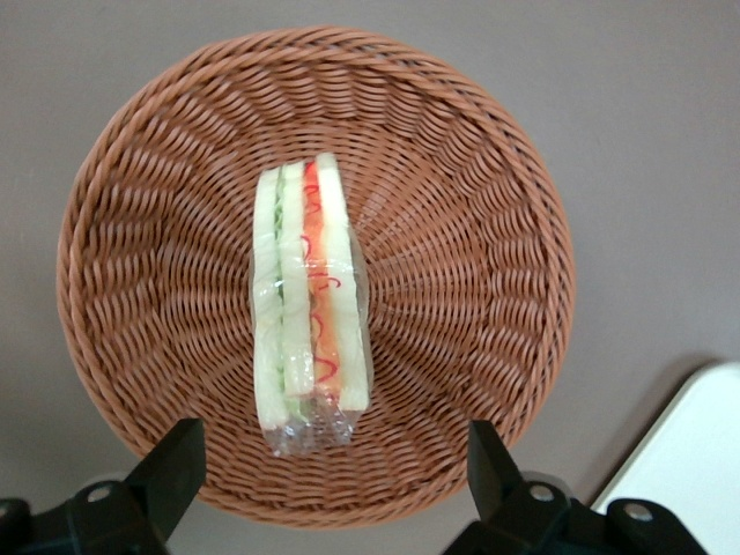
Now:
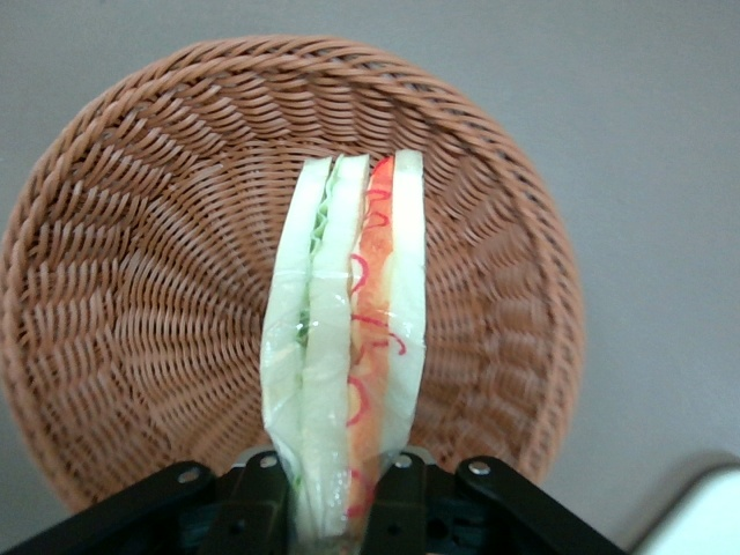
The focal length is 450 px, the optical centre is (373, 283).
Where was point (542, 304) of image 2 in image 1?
[535, 242]
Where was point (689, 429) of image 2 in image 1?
[673, 336]
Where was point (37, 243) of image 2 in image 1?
[88, 244]
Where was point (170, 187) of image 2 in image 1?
[192, 179]
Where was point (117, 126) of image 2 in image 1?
[143, 130]
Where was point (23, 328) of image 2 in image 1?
[88, 320]
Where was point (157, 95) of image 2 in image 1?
[176, 98]
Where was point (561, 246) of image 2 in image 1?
[547, 190]
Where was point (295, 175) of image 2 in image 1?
[303, 154]
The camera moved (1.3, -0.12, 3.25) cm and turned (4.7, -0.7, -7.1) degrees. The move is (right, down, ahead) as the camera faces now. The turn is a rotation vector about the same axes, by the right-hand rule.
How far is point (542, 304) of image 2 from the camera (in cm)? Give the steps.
Same point in image 1: (535, 242)
Lens distortion: small
With the camera's turn undone = (535, 242) rotated by (-4.7, 0.7, 7.1) degrees = (542, 300)
Disparity in y = 300 - 304 = -4 px, too small to triangulate
Depth by eye ≈ 22.1 cm
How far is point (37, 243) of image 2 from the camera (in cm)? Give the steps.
Same point in image 1: (88, 244)
Lens distortion: small
With the camera's turn undone = (88, 244) rotated by (-4.7, 0.7, 7.1) degrees = (102, 247)
Disparity in x = 102 - 37 = 65 px
Pixels from centre = 102 - 373 = -271 px
Depth = (focal length * move right - pixels from centre * move ahead) / disparity = (450 * 1.3 - (-271) * 3.25) / 65 = (585 - (-880.75)) / 65 = 1465.75 / 65 = 22.6 cm
